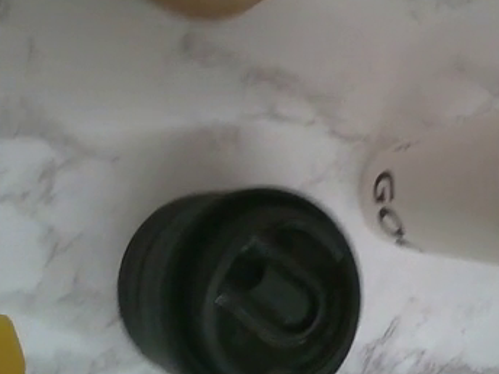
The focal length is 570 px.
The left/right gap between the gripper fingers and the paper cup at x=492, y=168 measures 8 centimetres right.
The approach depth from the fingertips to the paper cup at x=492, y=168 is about 14 centimetres.
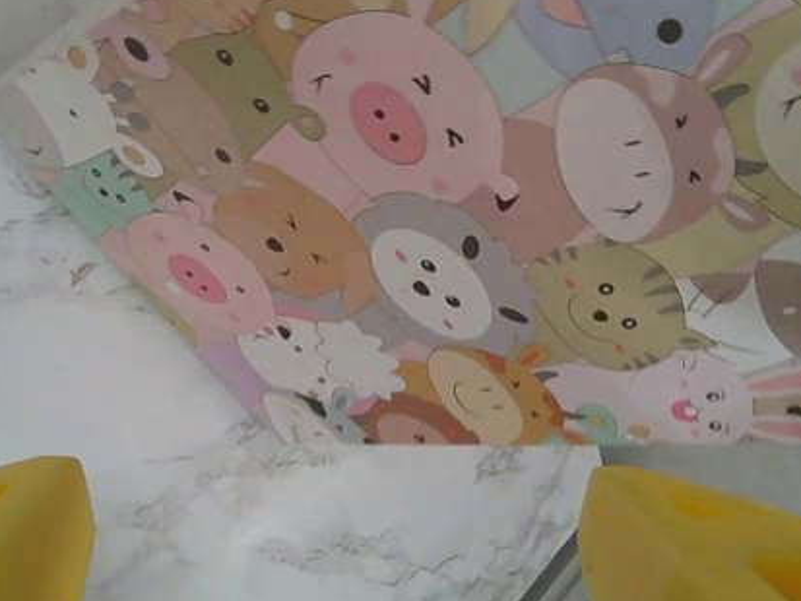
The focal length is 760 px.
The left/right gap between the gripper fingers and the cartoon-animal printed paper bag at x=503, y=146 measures 4 centimetres right.
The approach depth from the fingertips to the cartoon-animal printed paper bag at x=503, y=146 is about 13 centimetres.
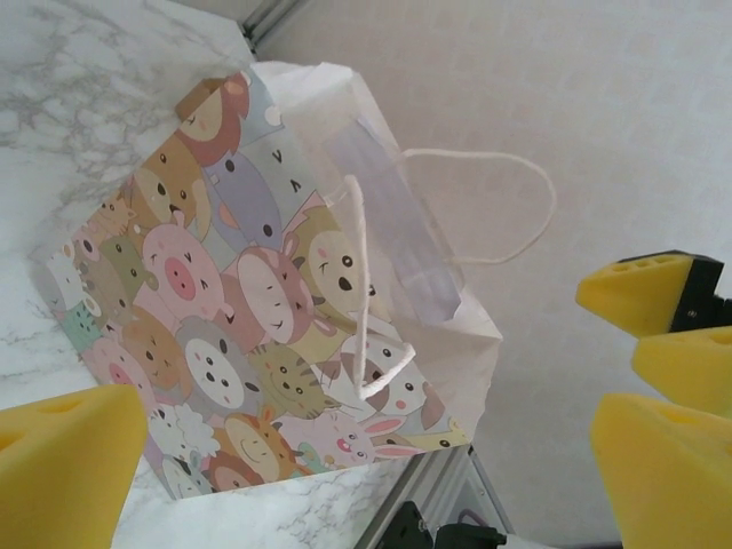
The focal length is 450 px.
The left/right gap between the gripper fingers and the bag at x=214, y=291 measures 9 centimetres left.
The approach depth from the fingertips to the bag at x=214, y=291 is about 14 centimetres.
